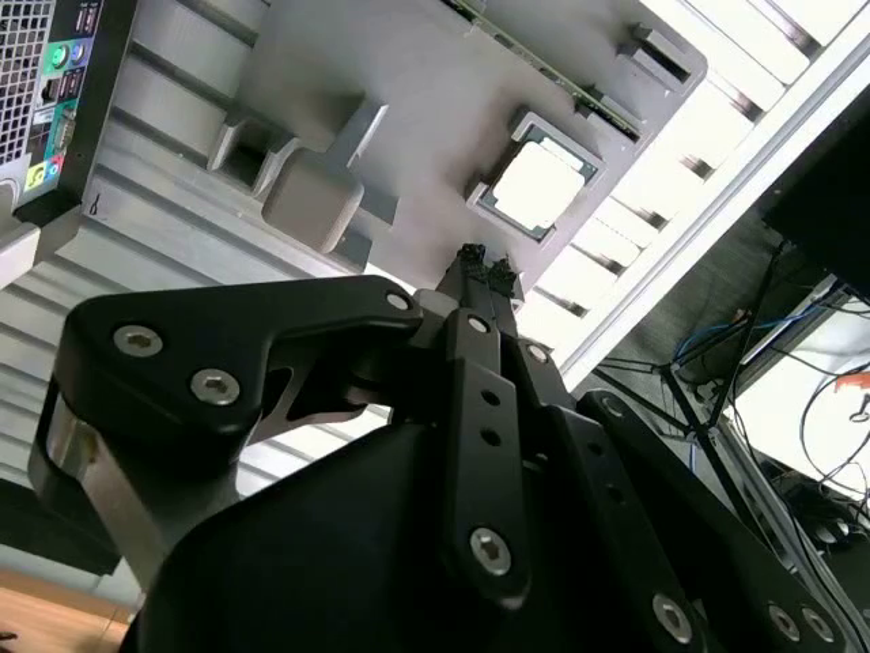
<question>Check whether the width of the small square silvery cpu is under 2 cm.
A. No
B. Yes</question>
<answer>A</answer>
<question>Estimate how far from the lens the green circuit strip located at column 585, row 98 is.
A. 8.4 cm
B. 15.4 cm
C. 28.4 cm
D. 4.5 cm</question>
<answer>C</answer>
